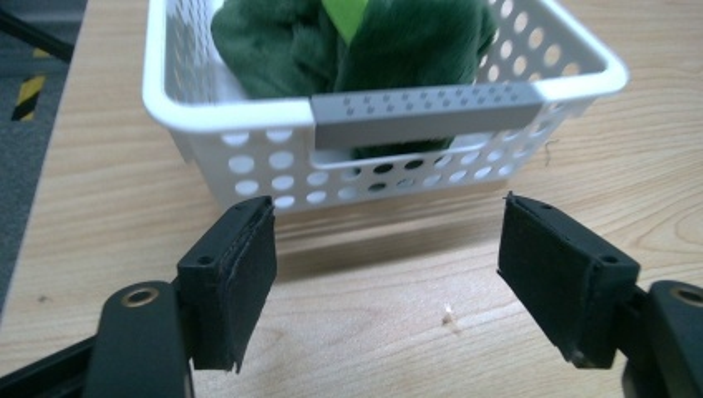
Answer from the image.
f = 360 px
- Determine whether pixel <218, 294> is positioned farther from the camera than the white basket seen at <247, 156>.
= no
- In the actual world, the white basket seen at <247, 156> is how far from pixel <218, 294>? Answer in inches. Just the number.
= 2.6
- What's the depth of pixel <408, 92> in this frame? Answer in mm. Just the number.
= 116
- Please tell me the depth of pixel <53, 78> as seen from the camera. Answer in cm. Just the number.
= 101.7
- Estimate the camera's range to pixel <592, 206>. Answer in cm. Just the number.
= 19.7
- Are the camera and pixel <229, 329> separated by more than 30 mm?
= yes
